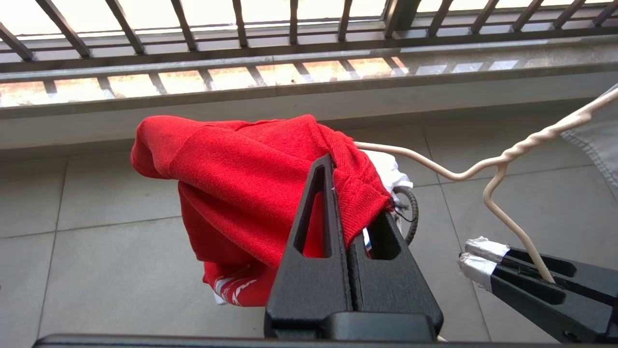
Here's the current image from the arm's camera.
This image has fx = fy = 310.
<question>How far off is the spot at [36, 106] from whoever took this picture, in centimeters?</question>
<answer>76.6</answer>
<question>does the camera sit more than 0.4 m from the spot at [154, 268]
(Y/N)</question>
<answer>Y</answer>
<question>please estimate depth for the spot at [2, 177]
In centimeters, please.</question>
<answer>97.0</answer>
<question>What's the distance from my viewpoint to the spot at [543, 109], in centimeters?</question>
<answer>115.9</answer>
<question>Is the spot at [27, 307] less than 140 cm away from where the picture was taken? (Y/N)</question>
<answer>Y</answer>
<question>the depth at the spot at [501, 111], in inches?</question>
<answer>44.3</answer>
